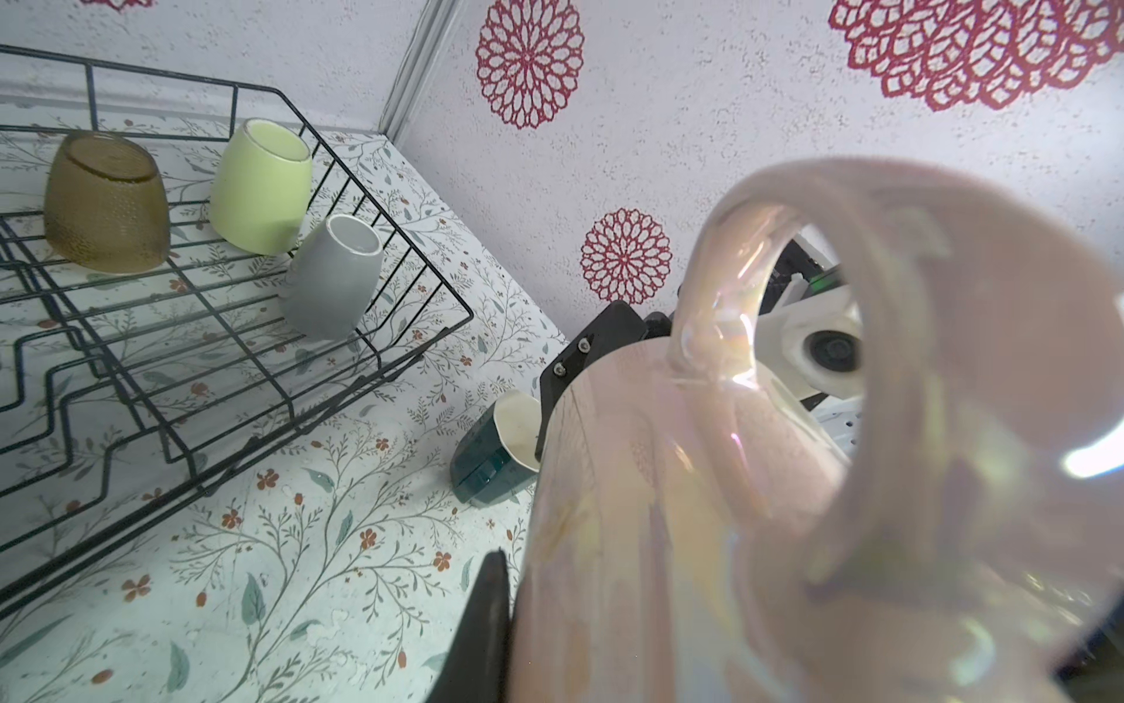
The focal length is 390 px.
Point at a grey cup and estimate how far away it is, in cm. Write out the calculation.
Position in the image: (329, 286)
Edge pixels: (304, 332), (364, 222)
Span in pixels = √((364 − 304)² + (332 − 222)²) = 125 px
Physical span ≈ 12.0 cm
Depth = focal length × physical span / span in pixels = 390 × 12.0 / 125 = 37.4 cm
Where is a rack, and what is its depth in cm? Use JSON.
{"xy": [165, 355], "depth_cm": 33.4}
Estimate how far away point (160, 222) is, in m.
0.327
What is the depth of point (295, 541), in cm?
31.6
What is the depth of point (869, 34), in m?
0.507
